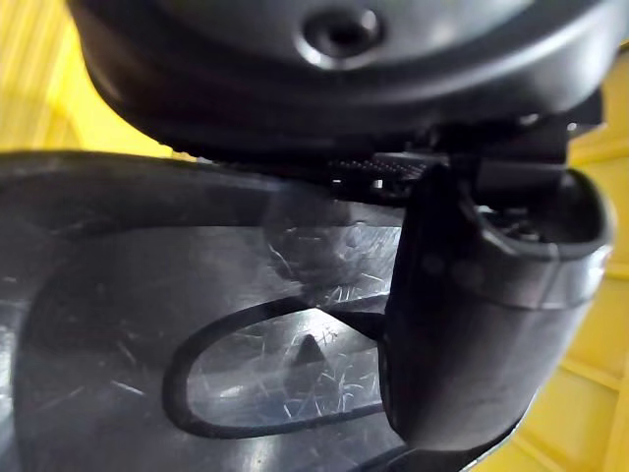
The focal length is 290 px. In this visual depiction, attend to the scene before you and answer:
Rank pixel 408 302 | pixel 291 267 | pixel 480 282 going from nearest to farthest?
pixel 480 282 → pixel 408 302 → pixel 291 267

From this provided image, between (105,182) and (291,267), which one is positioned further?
(291,267)

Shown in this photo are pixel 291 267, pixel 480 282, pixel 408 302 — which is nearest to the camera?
pixel 480 282

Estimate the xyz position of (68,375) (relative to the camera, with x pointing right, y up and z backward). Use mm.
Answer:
(-77, -36, -87)

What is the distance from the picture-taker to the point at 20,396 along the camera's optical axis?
0.256 ft

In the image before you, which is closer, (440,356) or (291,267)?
(440,356)

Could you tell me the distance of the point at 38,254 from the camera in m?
0.072

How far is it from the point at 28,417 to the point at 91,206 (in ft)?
0.208

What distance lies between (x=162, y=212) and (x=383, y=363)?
0.252 feet

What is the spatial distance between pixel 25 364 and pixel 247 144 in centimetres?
8.7

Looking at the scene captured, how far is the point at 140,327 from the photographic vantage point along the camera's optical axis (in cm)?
9.4

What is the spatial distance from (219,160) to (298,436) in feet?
0.379

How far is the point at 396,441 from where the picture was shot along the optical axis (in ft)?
0.421

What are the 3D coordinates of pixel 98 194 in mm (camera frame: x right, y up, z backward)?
(-52, 14, -68)

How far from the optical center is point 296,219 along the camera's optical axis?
10.1 centimetres

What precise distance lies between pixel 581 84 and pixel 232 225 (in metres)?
0.086

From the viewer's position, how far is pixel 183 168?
0.070m

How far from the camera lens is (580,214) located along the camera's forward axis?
53 mm

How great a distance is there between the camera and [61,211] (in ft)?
0.223

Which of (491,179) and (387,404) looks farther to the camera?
(387,404)

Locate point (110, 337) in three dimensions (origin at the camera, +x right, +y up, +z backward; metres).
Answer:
(-0.067, -0.026, -0.092)

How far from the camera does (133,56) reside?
1.66 inches

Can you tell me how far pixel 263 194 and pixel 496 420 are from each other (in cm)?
8.6
